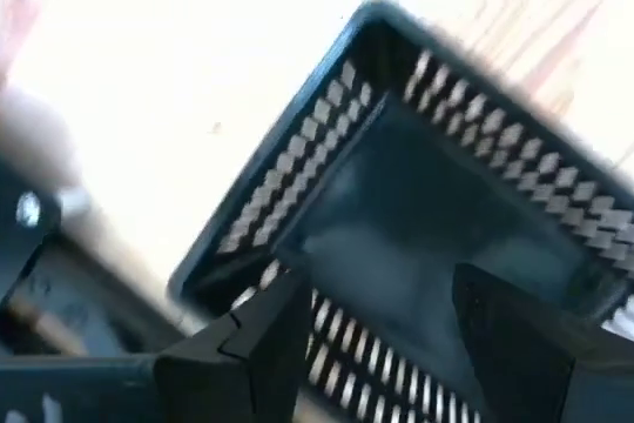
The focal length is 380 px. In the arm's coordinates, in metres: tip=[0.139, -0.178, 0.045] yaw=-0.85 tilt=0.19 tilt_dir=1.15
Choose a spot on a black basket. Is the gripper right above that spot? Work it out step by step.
Black basket: pixel (409, 176)
Going straight down, the gripper lands at: (380, 237)
Gap right in the picture ≈ 0.011 m
Gap up in the picture ≈ 0.026 m
Picture right, in the arm's axes = (cos(yaw), sin(yaw)) = (cos(-0.85), sin(-0.85)) = (0.660, -0.751)
Picture up, in the arm's axes = (-sin(yaw), cos(yaw)) = (0.751, 0.660)
Move = gap right * picture right + gap up * picture up = 0.011 * (0.660, -0.751) + 0.026 * (0.751, 0.660) = (0.027, 0.009) m
Target = tip + move = (0.139, -0.178) + (0.027, 0.009) = (0.166, -0.169) m
Length of the move = sqrt(0.027^2 + 0.009^2) = 0.028 m
Lined up (within 0.02 m)? 0.028 >= 0.02, so no
